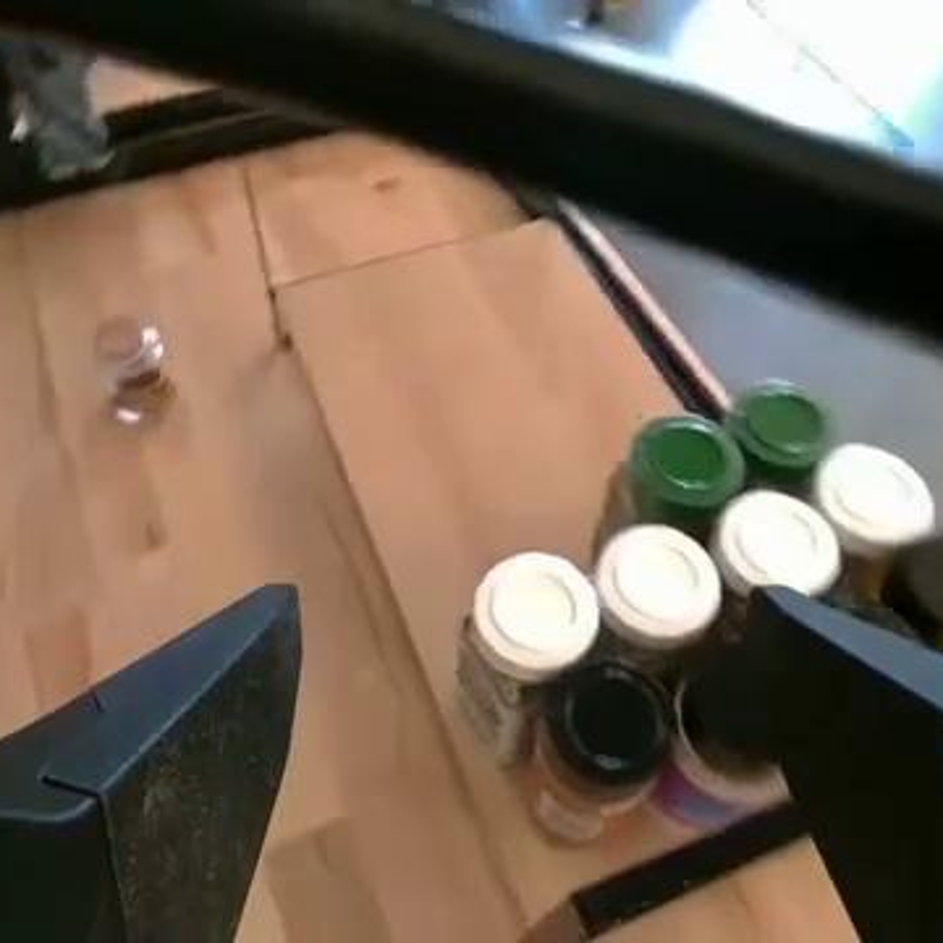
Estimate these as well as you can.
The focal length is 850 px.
<question>Along the approach direction, how far must the gripper still advance to reach the white lid at (656, 572)?</question>
<answer>The fingertips would come level with the white lid at (656, 572) after a forward move of 18.4 centimetres.</answer>
<question>What's the lateral misalignment of the white lid at (656, 572) relative to the jaws?</question>
<answer>The left-right offset of the white lid at (656, 572) with respect to the end effector is 6.5 centimetres to the right.</answer>
<question>The green-lidded spice jar at (679, 475) left of the gripper?</question>
<answer>nope</answer>
<question>Camera-to-green-lidded spice jar at (679, 475) range?</question>
<answer>The green-lidded spice jar at (679, 475) appears at a camera distance of 33.6 centimetres.</answer>
